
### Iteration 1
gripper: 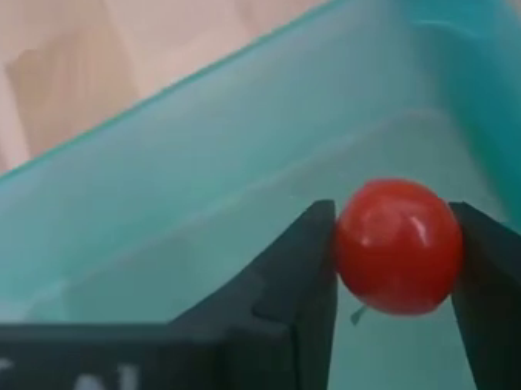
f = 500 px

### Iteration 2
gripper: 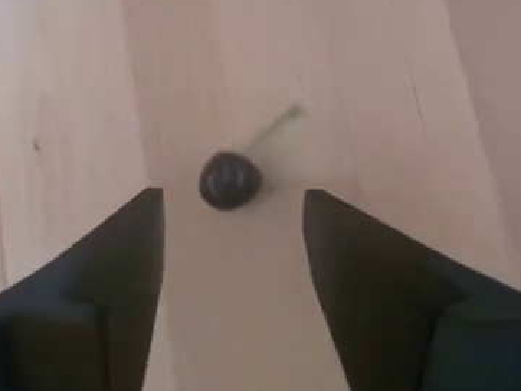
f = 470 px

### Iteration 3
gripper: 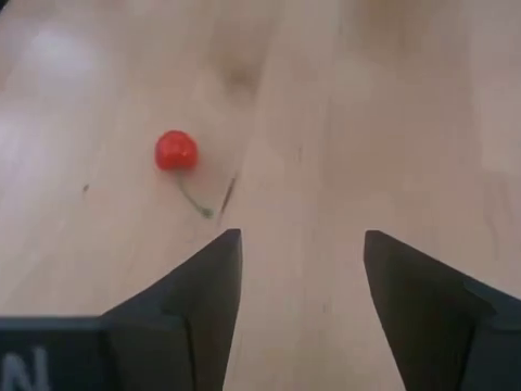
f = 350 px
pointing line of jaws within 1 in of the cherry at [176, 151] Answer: No
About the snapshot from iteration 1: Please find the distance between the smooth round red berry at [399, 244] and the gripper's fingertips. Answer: About 0.9 in from the smooth round red berry at [399, 244].
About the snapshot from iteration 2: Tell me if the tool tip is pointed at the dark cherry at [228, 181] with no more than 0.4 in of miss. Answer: No
